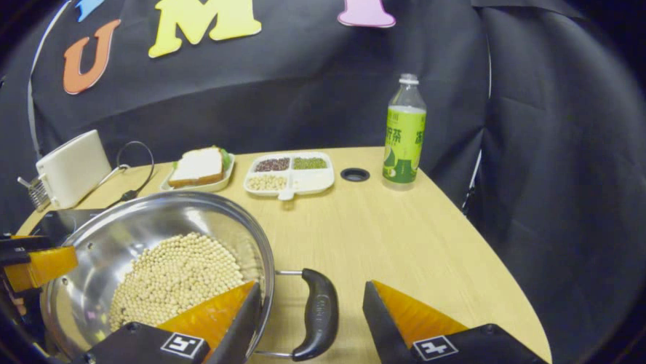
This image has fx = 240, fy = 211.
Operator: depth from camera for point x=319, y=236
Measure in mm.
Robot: Approximately 290 mm
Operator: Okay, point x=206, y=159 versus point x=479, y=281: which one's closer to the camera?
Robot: Point x=479, y=281
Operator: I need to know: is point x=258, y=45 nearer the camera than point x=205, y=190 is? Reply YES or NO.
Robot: NO
